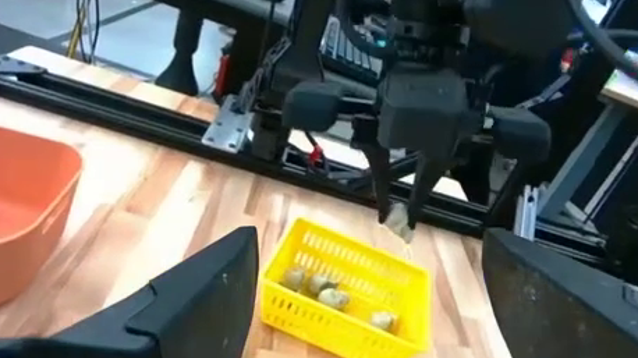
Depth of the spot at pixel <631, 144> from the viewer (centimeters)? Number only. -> 243.2
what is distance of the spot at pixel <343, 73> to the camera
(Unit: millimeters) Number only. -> 914
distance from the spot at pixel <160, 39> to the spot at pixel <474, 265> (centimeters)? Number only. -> 312.3
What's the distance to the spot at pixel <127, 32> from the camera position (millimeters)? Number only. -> 3133
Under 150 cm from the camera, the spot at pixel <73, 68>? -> yes
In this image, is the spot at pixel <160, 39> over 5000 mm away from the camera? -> no
